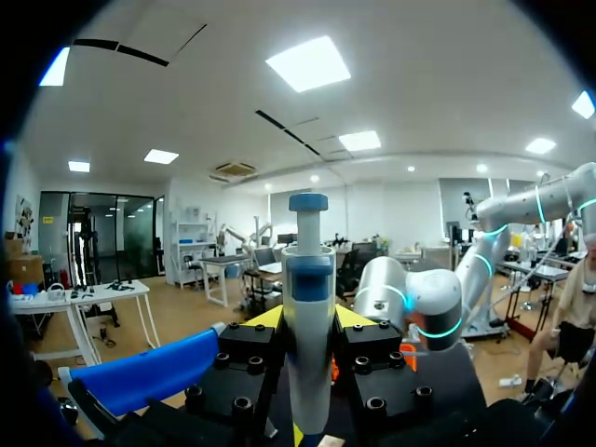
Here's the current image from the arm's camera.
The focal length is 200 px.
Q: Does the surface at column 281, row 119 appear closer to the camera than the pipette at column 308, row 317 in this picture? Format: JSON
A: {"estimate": false}
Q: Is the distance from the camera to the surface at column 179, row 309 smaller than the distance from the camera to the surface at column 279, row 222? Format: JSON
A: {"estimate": true}
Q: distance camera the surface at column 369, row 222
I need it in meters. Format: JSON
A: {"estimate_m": 5.12}
